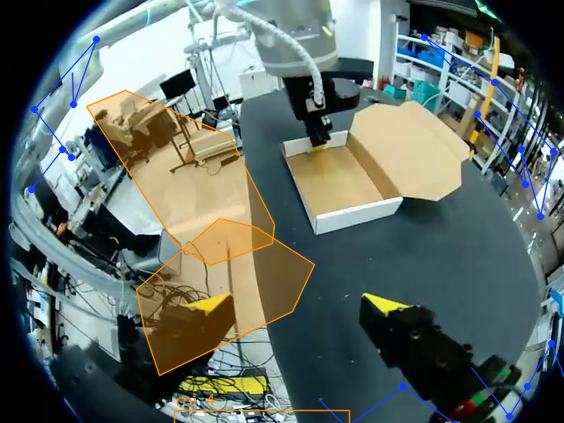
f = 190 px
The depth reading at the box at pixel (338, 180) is 12.7 inches.
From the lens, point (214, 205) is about 52.5 inches away.
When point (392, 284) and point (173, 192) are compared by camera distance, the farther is point (173, 192).
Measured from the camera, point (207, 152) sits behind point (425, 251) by 51.5 inches.
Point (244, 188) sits 55.3 inches from the camera.
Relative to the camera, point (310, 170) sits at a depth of 13.4 inches.
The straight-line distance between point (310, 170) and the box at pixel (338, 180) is 2.3 inches.
